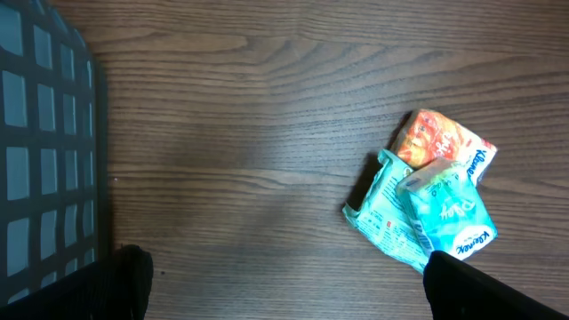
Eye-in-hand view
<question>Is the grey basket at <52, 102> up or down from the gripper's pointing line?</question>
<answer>Up.</answer>
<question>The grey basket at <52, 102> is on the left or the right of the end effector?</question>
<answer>Left.</answer>
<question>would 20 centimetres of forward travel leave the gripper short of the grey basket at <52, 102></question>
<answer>Nope.</answer>
